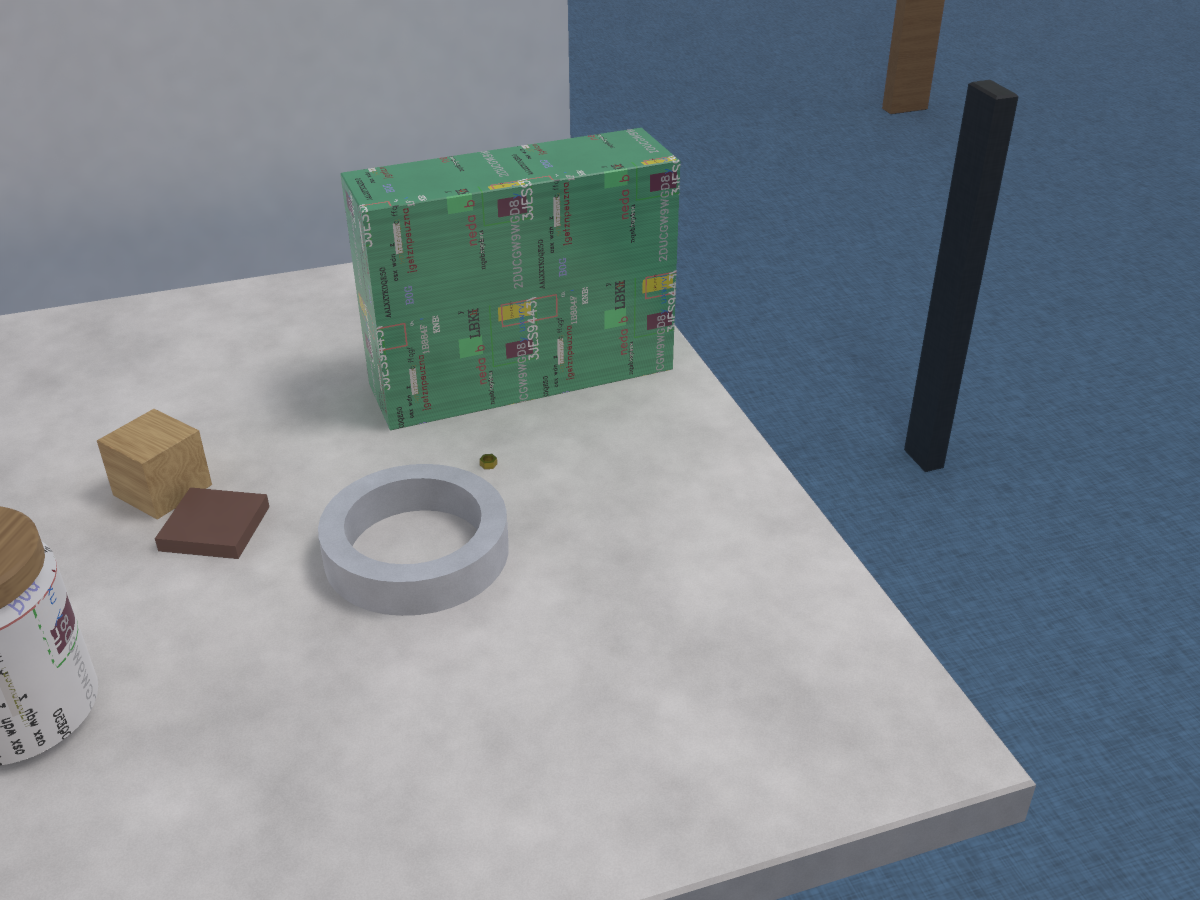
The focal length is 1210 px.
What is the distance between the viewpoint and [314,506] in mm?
720

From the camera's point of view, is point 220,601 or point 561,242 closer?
point 220,601

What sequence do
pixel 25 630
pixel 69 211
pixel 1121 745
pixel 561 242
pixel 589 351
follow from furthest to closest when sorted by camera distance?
1. pixel 1121 745
2. pixel 69 211
3. pixel 589 351
4. pixel 561 242
5. pixel 25 630

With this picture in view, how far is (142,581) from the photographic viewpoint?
666 mm

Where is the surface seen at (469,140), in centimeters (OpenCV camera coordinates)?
(-11.6, -27.4, 106.9)

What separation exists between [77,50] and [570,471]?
53.1cm

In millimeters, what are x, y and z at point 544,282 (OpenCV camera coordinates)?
(-35, -106, 765)

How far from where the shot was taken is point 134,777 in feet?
1.825

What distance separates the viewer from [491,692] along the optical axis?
1.962 ft

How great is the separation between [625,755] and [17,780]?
280 millimetres

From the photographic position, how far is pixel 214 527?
689 mm

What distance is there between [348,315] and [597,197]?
25.4cm

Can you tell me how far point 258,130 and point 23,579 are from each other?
58.0cm

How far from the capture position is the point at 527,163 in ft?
2.458

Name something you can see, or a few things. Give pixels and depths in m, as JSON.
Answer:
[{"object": "tile", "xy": [212, 523], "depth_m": 0.692}, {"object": "block", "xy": [154, 462], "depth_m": 0.693}]

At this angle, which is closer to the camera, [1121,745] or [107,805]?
[107,805]

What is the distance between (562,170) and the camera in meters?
0.740

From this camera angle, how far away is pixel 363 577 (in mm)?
632
